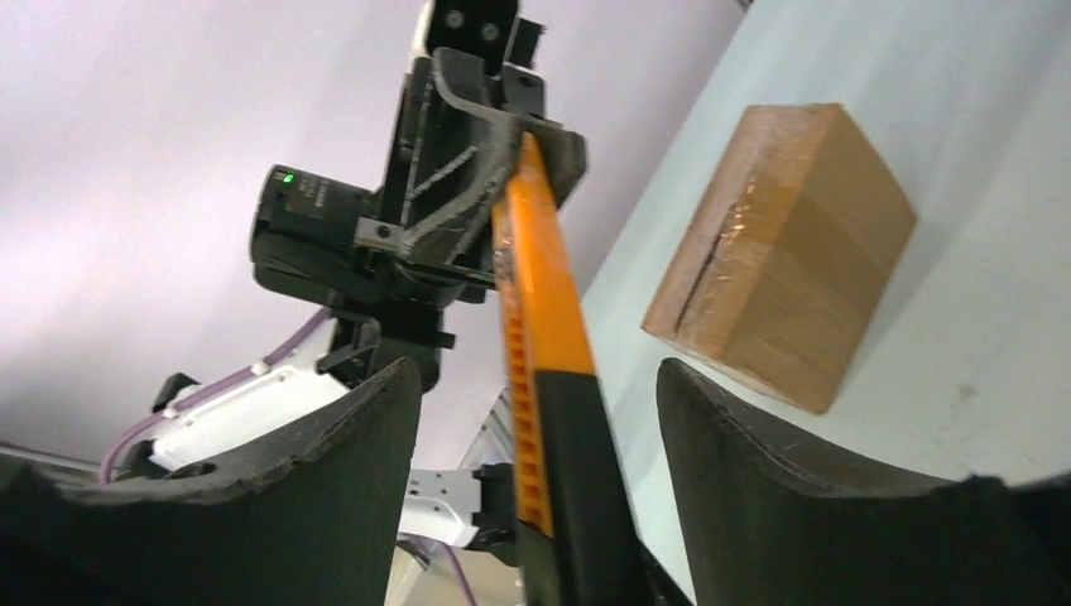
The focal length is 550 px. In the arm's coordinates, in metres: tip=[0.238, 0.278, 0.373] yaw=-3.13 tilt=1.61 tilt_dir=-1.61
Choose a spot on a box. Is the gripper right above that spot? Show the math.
Box: at (797, 234)
Going straight down, the gripper lands at: (1035, 598)
Gap right in the picture ≈ 0.016 m (measured parallel to the ground, though from here the point appears left of the landing spot)
Gap up in the picture ≈ 0.199 m
Picture right, in the arm's axes = (cos(yaw), sin(yaw)) = (cos(-3.13), sin(-3.13)) = (-1.000, -0.012)
Picture up, in the arm's axes = (-sin(yaw), cos(yaw)) = (0.012, -1.000)
Move = gap right · picture right + gap up · picture up = 0.016 · (-1.000, -0.012) + 0.199 · (0.012, -1.000) = (-0.014, -0.199) m
New position = tip + move = (0.238, 0.278) + (-0.014, -0.199) = (0.224, 0.079) m
Length of the move = √((-0.014)² + (-0.199)²) = 0.199 m
Lined up (within 0.02 m)? 0.199 ≥ 0.02, so no
